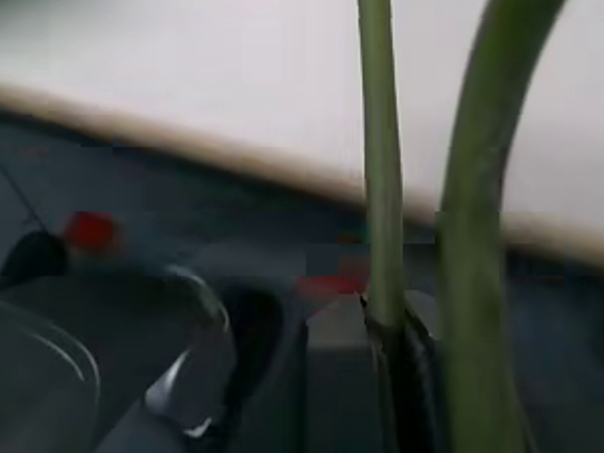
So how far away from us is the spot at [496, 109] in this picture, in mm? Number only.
61
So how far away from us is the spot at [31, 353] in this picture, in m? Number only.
0.341
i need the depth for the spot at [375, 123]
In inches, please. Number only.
3.6
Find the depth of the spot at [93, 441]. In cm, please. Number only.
36.6
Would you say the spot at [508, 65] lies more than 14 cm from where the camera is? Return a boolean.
False
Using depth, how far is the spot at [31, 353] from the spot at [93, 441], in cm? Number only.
5.6
